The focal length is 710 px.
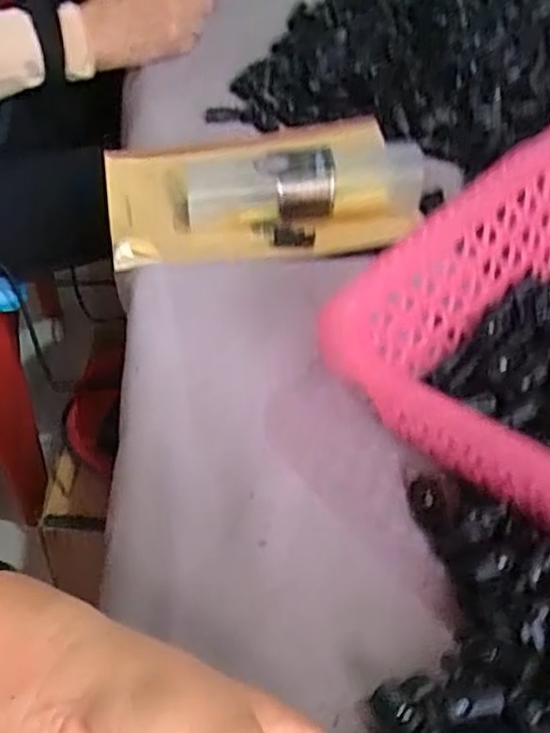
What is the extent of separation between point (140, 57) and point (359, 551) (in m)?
0.553

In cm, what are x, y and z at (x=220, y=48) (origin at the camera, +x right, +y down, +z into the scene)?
(-5.8, -28.1, 72.9)

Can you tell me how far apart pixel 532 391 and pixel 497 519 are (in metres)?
0.071

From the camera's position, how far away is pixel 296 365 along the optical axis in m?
0.414

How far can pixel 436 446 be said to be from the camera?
0.347 meters

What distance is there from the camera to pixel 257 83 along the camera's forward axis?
672 mm

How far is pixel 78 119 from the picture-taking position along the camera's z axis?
0.771 m

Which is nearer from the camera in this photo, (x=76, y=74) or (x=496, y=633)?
(x=496, y=633)

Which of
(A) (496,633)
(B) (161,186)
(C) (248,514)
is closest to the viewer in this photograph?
(A) (496,633)

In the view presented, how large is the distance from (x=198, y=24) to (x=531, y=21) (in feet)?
0.904

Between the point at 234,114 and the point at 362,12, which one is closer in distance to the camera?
the point at 234,114

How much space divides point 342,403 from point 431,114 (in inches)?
12.12

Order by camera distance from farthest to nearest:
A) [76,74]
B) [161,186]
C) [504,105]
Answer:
[76,74] > [504,105] > [161,186]

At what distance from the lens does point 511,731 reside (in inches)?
10.15

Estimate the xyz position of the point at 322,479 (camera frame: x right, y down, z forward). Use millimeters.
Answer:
(23, 59, 368)

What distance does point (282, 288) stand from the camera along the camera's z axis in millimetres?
462

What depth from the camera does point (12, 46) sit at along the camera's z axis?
0.625m

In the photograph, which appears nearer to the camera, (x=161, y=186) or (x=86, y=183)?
(x=161, y=186)

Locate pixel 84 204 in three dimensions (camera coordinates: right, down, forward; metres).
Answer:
(-0.195, -0.158, 0.742)

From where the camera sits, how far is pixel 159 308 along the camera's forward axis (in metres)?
0.443

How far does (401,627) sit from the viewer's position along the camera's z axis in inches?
12.28

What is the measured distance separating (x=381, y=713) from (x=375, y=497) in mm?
117

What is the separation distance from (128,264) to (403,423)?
22.6 cm
